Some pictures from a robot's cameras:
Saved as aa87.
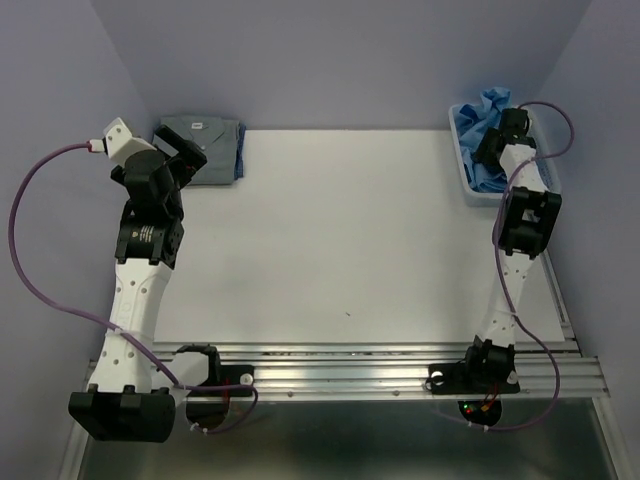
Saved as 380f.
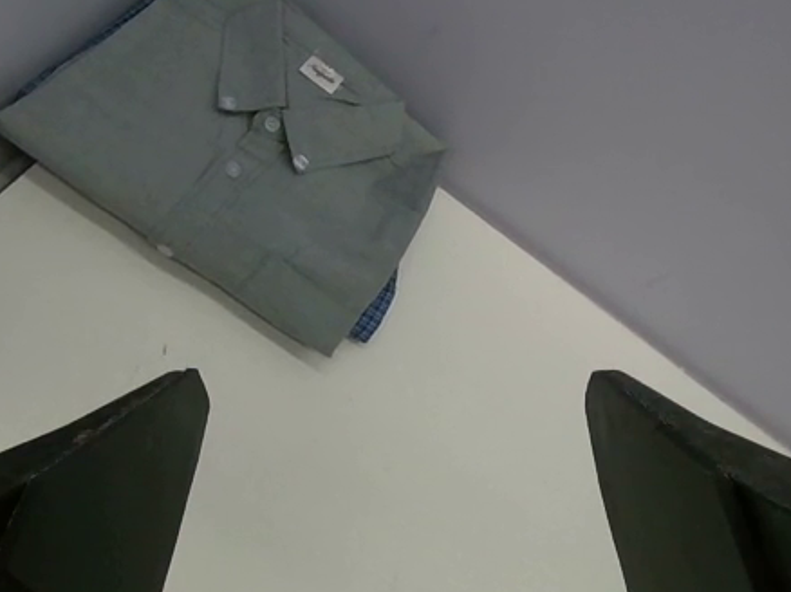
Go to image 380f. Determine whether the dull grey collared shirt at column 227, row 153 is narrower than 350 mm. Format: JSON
{"answer": true}

